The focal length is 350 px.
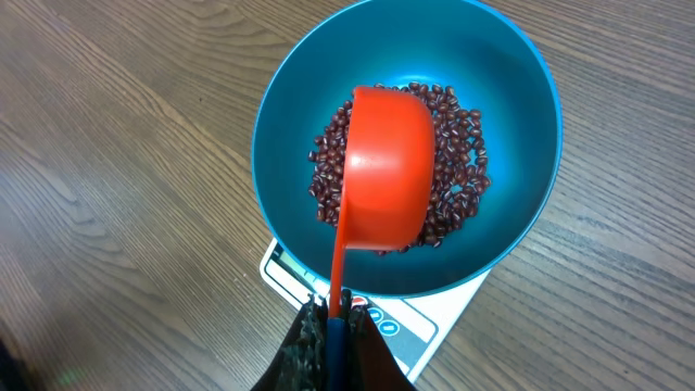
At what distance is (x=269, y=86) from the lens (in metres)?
0.21

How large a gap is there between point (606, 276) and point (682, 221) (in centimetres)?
5.6

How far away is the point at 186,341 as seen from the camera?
33.9 cm

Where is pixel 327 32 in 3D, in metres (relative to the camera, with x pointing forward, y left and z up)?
(0.214, 0.010, 0.098)

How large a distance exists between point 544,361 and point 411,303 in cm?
9.6

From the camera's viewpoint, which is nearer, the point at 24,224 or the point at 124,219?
the point at 124,219

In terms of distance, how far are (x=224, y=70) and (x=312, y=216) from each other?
22.2 cm

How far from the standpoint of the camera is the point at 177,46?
39.7 cm

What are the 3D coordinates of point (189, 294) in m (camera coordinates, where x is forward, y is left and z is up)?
(0.345, 0.153, -0.099)

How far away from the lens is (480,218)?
0.717 feet

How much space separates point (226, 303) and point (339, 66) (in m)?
0.23

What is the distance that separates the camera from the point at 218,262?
338mm

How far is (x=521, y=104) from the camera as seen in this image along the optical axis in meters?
0.19

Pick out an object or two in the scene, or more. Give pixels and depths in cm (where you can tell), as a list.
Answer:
- scoop (387, 168)
- beans (465, 152): 22.7 cm

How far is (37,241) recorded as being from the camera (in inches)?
17.25

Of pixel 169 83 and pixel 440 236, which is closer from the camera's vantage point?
pixel 440 236

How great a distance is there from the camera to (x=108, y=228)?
1.304ft

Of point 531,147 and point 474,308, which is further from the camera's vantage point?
point 474,308
